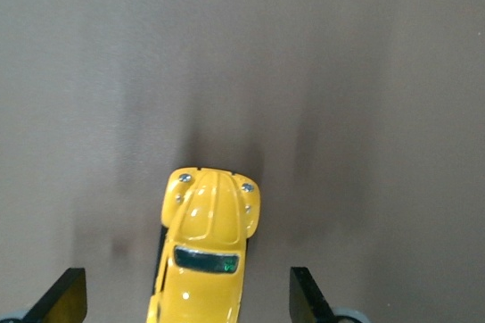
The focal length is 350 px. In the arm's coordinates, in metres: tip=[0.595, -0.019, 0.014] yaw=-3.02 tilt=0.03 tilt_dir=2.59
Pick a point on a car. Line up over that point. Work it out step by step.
Car: at (201, 263)
Where the gripper would land: (188, 273)
Offset right in the picture: about 0.006 m
Offset up in the picture: about 0.010 m
Picture right, in the arm's axes = (cos(yaw), sin(yaw)) = (cos(-3.02), sin(-3.02)) = (-0.993, -0.121)
Picture up, in the arm's axes = (-sin(yaw), cos(yaw)) = (0.121, -0.993)
Move = offset right * picture right + offset up * picture up = 0.006 * (-0.993, -0.121) + 0.010 * (0.121, -0.993) = (-0.005, -0.011) m
New position = tip + move = (0.595, -0.019) + (-0.005, -0.011) = (0.590, -0.030) m
Distance to move = sqrt((-0.005)^2 + (-0.011)^2) = 0.012 m
Lined up to begin with (within 0.02 m)? 0.012 < 0.02, so yes
